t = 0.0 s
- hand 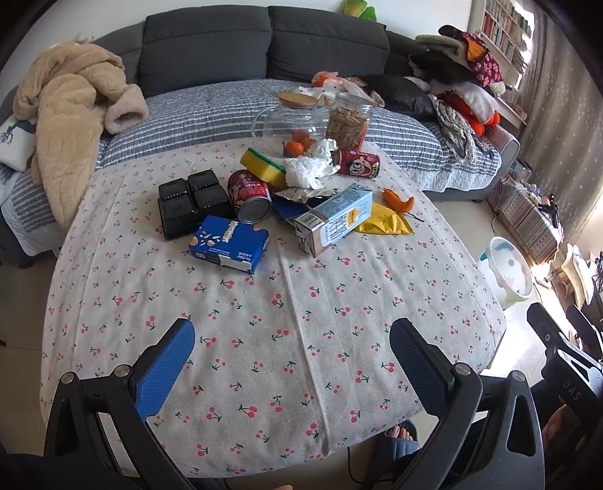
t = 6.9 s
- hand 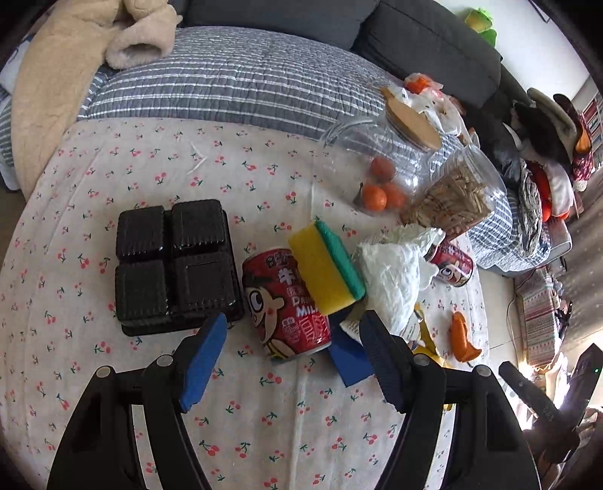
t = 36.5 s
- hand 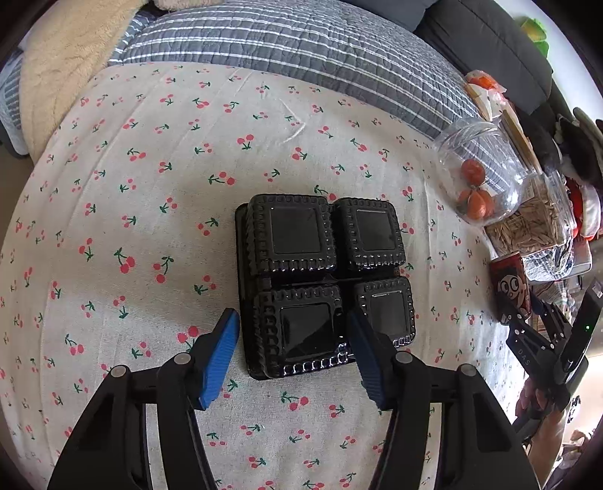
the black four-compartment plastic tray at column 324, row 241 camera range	5 inches
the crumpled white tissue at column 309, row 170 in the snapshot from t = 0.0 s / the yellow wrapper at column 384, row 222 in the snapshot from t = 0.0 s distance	6 inches
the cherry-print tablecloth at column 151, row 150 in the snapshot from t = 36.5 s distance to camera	6 inches
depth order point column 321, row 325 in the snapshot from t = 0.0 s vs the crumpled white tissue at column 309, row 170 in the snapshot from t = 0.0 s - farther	the crumpled white tissue at column 309, row 170 in the snapshot from t = 0.0 s
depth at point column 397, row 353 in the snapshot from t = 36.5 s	3 inches
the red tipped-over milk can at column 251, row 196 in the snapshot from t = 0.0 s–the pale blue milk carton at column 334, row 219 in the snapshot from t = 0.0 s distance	4 inches
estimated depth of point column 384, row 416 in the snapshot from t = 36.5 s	5 inches
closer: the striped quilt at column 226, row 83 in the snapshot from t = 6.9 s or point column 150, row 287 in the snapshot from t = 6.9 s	point column 150, row 287 in the snapshot from t = 6.9 s
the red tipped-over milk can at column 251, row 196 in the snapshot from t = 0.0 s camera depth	12 inches
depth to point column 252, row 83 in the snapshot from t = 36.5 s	7 inches
